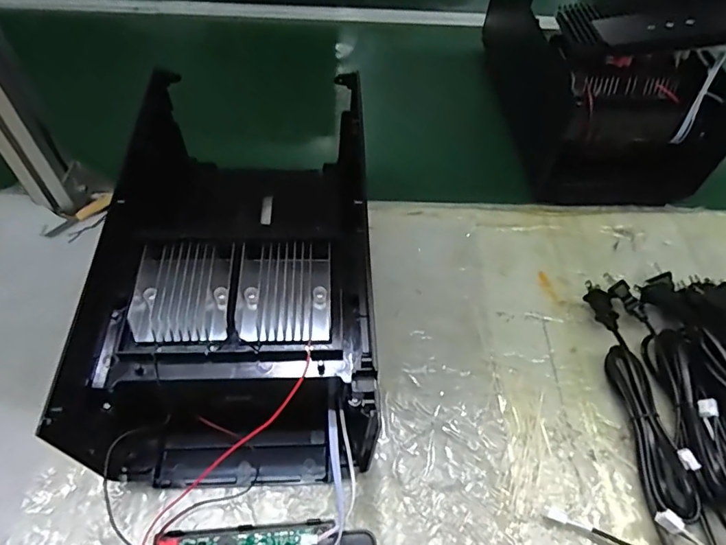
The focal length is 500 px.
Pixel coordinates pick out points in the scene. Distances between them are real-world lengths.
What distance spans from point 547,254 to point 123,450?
43.8 centimetres

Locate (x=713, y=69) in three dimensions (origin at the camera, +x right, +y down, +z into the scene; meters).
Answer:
(0.373, -0.215, 0.529)

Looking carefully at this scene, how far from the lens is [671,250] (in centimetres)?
54.2

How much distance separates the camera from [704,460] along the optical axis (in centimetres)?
39.2

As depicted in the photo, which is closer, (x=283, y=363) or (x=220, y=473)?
(x=283, y=363)

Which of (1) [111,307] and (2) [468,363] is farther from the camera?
(2) [468,363]

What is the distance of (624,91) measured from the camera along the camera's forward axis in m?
0.57

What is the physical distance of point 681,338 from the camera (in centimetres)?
44.9

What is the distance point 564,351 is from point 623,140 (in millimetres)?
290

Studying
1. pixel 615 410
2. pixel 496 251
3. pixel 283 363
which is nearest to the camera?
pixel 283 363

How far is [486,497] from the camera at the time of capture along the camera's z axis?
39.4 cm

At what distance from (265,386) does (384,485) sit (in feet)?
0.41

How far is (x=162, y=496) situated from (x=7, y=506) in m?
0.11

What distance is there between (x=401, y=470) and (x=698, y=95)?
0.51 meters

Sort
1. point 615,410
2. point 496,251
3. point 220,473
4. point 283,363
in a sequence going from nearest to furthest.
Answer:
point 283,363 < point 220,473 < point 615,410 < point 496,251

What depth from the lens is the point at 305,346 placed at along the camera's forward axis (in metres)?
0.36

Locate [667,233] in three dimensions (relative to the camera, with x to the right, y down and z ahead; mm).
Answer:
(341, -44, 557)

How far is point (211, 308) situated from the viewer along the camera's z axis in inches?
14.49

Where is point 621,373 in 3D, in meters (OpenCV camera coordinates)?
(0.232, 0.090, 0.446)

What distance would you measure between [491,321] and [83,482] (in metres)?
0.37

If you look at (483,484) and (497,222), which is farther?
(497,222)

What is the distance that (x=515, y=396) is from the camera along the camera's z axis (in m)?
0.44

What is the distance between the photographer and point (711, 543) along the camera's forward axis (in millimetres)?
372
